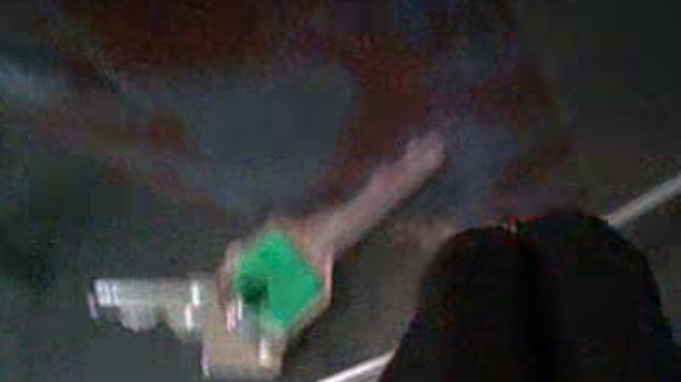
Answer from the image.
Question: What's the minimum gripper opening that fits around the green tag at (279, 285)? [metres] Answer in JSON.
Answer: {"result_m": 0.014}

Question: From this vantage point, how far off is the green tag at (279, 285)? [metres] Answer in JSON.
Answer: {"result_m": 0.143}

